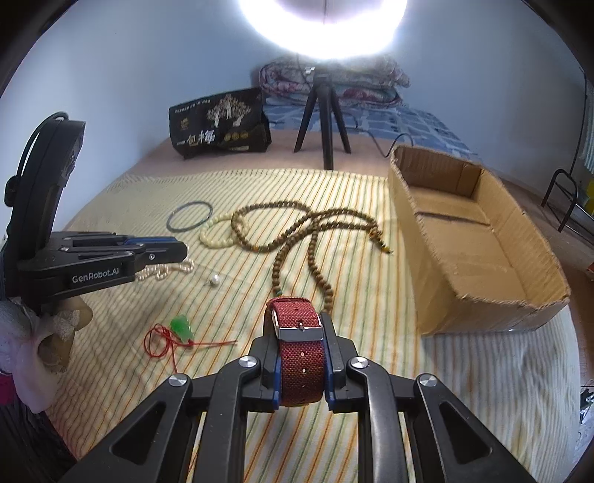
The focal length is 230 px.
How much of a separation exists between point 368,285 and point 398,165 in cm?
20.7

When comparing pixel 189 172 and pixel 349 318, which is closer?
pixel 349 318

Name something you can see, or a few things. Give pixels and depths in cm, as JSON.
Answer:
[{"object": "watch", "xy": [299, 356], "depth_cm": 8.6}, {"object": "tripod", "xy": [322, 119], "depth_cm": 33.4}, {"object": "open cardboard box", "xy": [482, 237], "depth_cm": 22.6}]

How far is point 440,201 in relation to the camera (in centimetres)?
27.8

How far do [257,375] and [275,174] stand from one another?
32.8 centimetres

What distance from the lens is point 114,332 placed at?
166 mm

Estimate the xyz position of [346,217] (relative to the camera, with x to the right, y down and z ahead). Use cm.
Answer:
(5.7, -4.8, 26.5)

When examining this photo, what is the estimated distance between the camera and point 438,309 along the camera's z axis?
0.429ft

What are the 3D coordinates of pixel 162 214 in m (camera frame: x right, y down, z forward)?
(-0.208, -0.067, 0.299)

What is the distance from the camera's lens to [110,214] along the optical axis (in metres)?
0.32

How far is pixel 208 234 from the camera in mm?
258

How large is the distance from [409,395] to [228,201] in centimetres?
30.7

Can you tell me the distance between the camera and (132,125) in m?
0.45

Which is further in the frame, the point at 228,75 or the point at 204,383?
the point at 228,75

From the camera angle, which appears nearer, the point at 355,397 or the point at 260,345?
the point at 355,397

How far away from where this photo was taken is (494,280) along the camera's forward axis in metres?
0.18

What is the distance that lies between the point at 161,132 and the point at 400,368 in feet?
2.74

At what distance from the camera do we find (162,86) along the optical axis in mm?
477
